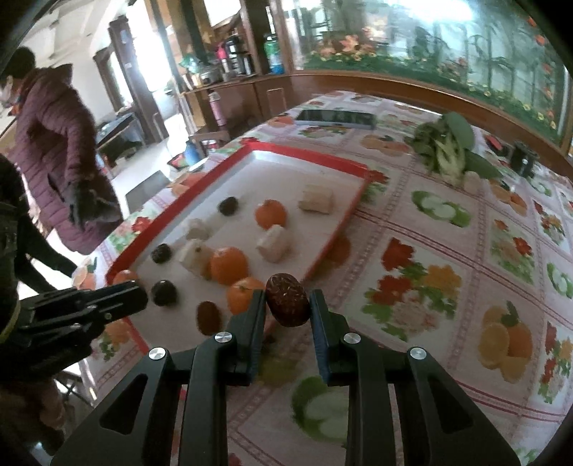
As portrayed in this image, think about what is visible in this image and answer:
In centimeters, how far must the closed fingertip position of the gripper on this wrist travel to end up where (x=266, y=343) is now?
6.1

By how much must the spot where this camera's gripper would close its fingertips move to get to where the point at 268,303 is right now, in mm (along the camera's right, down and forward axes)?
(-10, -2, -15)

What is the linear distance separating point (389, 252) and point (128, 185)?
9.556ft

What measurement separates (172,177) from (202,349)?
7.447 feet

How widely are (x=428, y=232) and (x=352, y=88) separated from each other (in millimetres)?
1164

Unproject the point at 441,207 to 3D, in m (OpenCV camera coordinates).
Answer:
(0.192, -0.040, 0.219)

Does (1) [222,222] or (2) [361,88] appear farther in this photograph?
(2) [361,88]

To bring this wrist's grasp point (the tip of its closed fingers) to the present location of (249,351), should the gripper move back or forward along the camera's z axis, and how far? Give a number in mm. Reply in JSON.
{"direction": "back", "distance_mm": 56}

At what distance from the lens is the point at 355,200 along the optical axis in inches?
8.15

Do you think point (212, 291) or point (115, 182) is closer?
point (212, 291)

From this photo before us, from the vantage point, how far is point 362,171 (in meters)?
0.245

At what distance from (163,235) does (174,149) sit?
109.59 inches

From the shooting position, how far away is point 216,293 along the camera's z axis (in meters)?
0.196

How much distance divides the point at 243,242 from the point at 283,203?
6.9 cm

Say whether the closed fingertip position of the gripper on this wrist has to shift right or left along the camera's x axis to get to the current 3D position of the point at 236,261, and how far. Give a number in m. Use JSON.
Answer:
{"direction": "left", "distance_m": 0.043}

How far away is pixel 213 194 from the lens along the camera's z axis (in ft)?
0.984

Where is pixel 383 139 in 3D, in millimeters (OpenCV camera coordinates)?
(176, -179, 338)

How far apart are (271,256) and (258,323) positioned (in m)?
0.115

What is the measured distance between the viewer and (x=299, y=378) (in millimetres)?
142

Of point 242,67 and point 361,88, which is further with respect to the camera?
point 242,67

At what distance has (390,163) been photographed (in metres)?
0.287

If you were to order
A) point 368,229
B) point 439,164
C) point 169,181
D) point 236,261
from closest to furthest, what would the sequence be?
point 236,261, point 368,229, point 439,164, point 169,181

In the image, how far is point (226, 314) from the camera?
182 millimetres

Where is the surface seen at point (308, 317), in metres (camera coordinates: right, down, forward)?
(0.013, 0.041, 0.111)

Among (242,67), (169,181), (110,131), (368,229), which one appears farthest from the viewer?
(110,131)

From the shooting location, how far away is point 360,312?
6.58 inches

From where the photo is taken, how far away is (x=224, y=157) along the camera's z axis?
35.7cm
